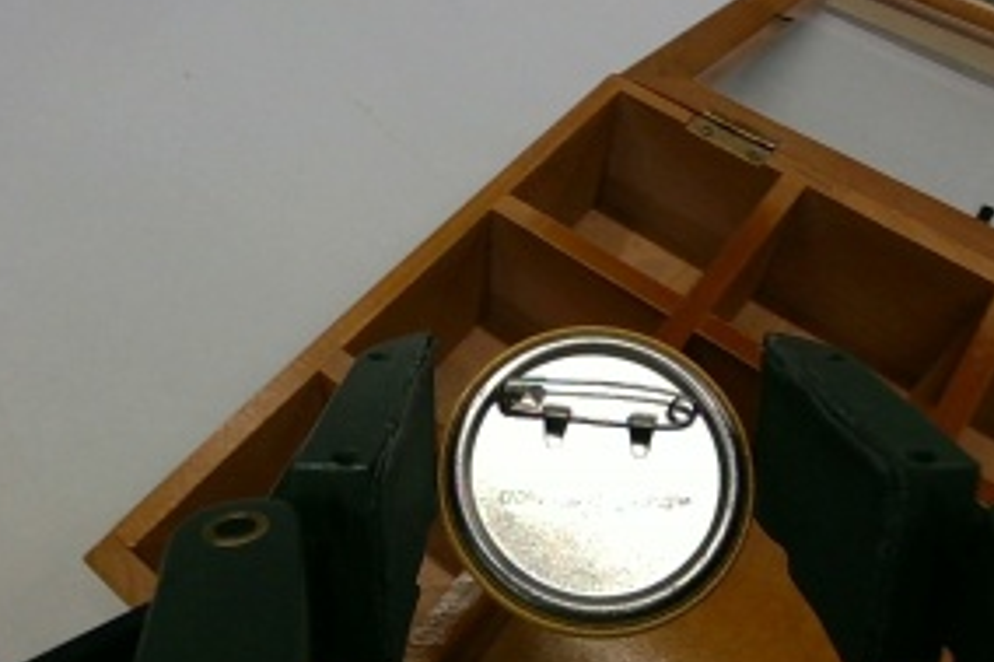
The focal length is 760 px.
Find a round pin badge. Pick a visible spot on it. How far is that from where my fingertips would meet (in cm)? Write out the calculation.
Where the fingertips would meet: pixel (590, 387), depth: about 11.2 cm
Round pin badge: pixel (596, 478), depth: about 8.9 cm
Ahead = object depth - fingertip depth = 8.9 - 11.2 = -2.3 cm
Right of the fingertips: about -0.1 cm
Down from the fingertips: about 0.9 cm
Straight-line distance = sqrt(ahead^2 + right^2 + down^2) = sqrt((-2.3)^2 + (-0.1)^2 + 0.9^2) = 2.5 cm
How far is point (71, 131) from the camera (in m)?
0.28
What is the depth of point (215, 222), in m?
0.26
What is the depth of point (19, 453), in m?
0.22
